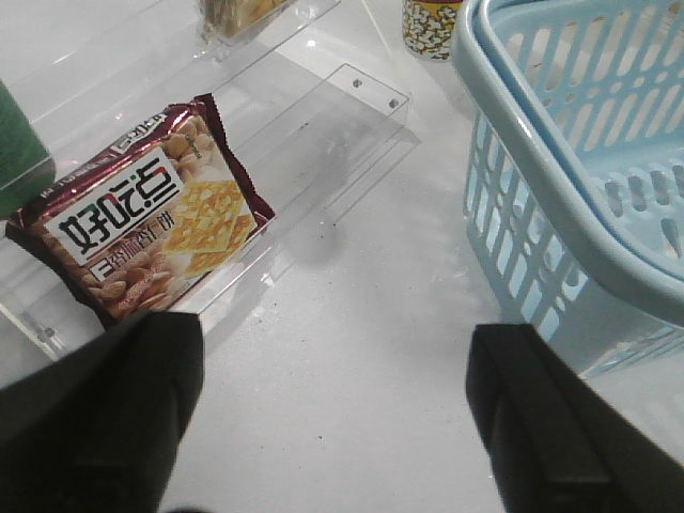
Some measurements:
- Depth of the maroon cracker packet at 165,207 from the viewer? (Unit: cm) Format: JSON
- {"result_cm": 33.9}
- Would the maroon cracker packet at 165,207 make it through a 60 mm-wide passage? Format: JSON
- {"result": false}
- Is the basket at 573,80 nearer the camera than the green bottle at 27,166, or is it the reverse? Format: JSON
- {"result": "green bottle"}
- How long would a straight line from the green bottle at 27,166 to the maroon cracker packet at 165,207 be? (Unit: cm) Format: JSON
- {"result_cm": 8.0}
